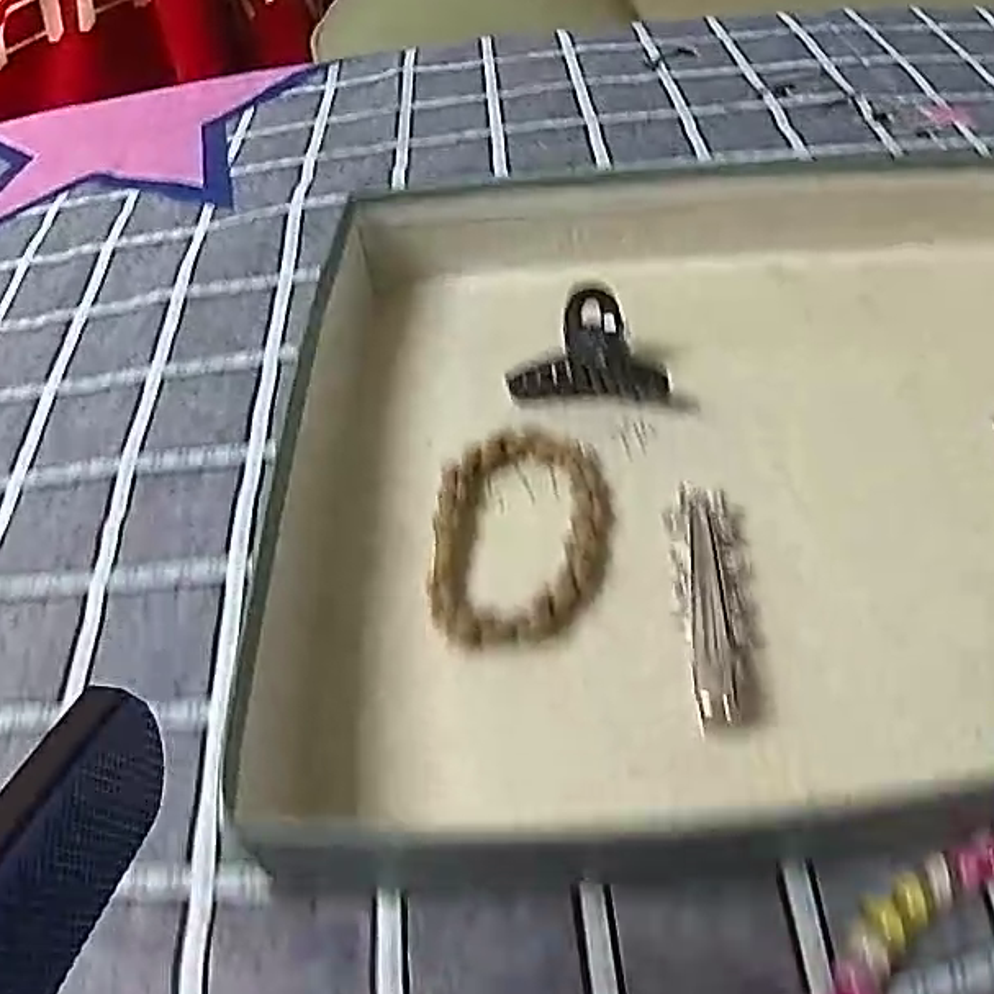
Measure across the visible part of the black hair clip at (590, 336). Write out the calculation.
Actual size ≈ 3.1 cm
Opposite edges: (590, 397), (591, 284)
Apparent size = √((591 − 590)² + (397 − 284)²) = 113 px
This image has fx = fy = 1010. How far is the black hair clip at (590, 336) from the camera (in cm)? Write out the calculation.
Distance = focal length × actual size ÷ apparent size = 1010 × 3.1 ÷ 113 = 27.7 cm
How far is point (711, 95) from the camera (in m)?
0.43
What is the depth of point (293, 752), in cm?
18.8
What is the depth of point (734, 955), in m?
0.17
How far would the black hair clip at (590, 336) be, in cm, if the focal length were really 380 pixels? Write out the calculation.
Distance = focal length × actual size ÷ apparent size = 380 × 3.1 ÷ 113 = 10.4 cm
